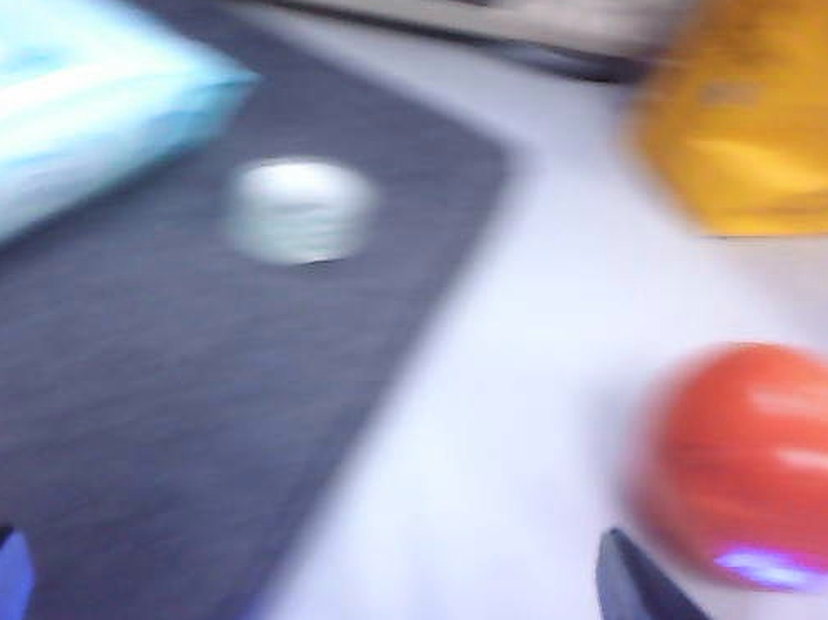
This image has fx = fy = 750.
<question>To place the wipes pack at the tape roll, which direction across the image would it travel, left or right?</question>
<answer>right</answer>
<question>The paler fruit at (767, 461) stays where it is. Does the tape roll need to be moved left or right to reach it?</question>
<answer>right</answer>
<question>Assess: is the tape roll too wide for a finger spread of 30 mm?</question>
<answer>yes</answer>
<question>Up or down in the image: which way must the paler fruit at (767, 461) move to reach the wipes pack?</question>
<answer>up</answer>
